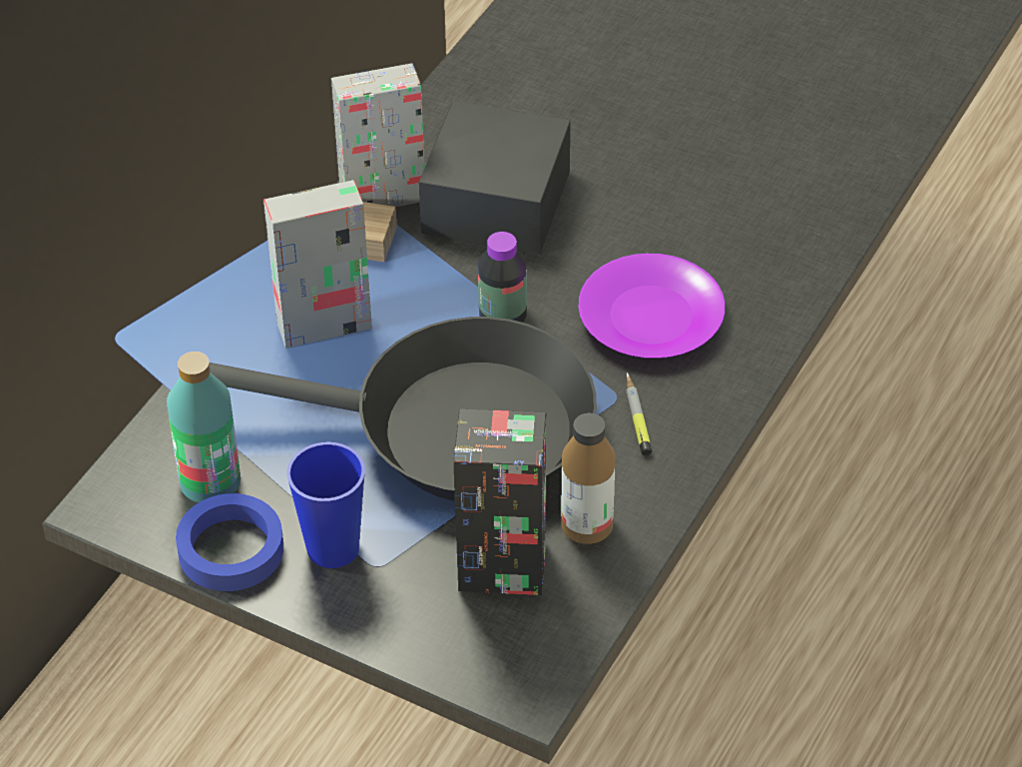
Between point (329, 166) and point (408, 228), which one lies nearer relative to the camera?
point (408, 228)

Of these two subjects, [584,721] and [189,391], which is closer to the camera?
[189,391]

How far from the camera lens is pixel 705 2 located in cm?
309.5

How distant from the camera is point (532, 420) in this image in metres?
2.379

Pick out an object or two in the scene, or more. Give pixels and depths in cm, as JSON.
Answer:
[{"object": "bottle", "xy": [588, 481], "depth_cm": 245.7}, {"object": "plate", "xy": [652, 305], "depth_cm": 274.2}]

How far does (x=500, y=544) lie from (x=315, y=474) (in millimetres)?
198

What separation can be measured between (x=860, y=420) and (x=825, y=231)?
0.917 metres

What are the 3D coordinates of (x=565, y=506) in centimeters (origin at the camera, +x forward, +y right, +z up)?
(250.3, 5.3, -12.0)

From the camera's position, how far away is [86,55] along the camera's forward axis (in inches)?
116.83

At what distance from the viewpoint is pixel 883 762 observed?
3.299 m

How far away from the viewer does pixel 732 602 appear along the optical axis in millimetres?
3477

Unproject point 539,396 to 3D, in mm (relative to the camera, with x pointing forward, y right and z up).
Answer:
(2652, 29, -14)

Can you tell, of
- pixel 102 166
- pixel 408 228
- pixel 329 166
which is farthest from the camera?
pixel 329 166

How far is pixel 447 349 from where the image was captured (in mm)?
2677

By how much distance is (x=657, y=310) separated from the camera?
2737mm

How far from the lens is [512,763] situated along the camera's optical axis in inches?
130.02

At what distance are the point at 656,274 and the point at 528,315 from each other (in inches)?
5.79

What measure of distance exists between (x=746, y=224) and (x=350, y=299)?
0.459 m
